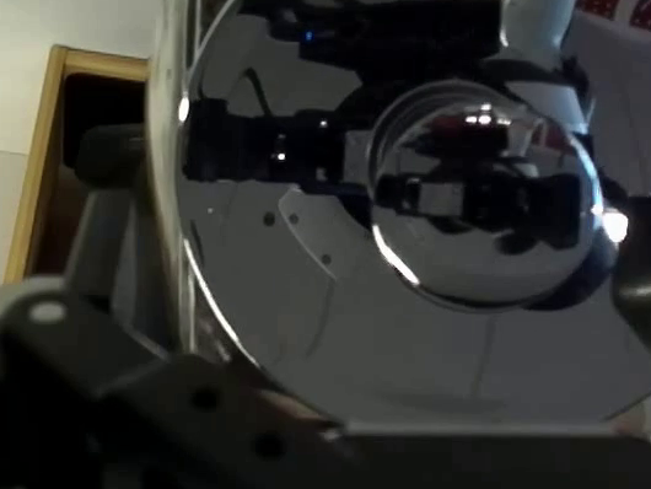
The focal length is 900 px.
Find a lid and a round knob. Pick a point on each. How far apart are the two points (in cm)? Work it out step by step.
Lid: pixel (477, 70), depth ~ 19.3 cm
Round knob: pixel (483, 184), depth ~ 18.5 cm
Gap in the image plane ~ 2.4 cm
Depth gap = 19.3 - 18.5 = 0.8 cm
Distance = sqrt(gap in the image plane**2 + depth gap**2) = sqrt(2.4**2 + 0.8**2) = 2.5 cm
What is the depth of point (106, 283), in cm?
12.6
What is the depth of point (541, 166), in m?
0.184
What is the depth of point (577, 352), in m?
0.184
